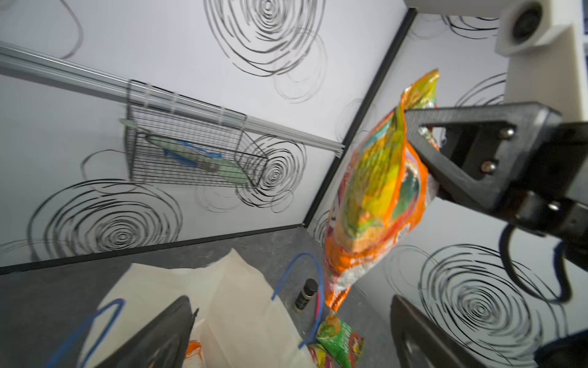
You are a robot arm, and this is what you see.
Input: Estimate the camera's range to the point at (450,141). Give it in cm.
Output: I'd estimate 16.0 cm.
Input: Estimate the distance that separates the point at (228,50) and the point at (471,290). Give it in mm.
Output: It comes to 938 mm.
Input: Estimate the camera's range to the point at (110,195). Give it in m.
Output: Around 0.523 m.
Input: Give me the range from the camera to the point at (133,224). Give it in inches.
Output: I'd say 23.2 in.
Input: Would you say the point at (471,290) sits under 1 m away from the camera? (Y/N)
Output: Y
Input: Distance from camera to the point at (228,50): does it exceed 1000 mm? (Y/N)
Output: N
